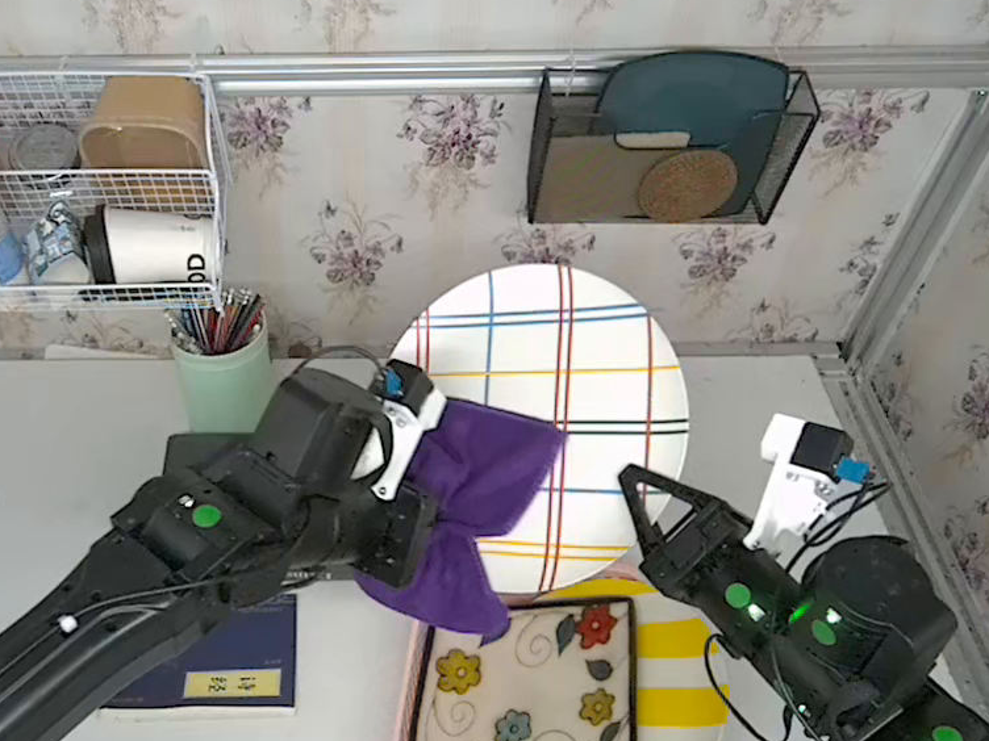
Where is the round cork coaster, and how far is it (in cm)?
(681, 184), 98.8 cm
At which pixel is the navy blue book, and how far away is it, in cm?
(242, 661), 95.2 cm
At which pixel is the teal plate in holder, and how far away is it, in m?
(718, 100), 0.939 m
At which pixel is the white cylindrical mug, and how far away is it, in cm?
(124, 246), 96.0 cm
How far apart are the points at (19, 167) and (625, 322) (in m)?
0.616
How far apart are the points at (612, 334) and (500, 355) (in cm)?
9.2
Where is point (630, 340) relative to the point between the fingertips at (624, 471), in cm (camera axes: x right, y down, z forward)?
0.8, -9.4, 1.3
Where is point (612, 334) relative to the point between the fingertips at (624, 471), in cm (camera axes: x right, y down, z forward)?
-0.4, -10.0, 1.7
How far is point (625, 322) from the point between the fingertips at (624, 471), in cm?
10.9
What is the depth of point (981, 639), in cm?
102.9
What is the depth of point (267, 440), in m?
0.559
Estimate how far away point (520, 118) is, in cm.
103.2
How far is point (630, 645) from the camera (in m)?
0.859
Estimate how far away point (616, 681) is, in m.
0.847
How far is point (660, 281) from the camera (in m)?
1.199
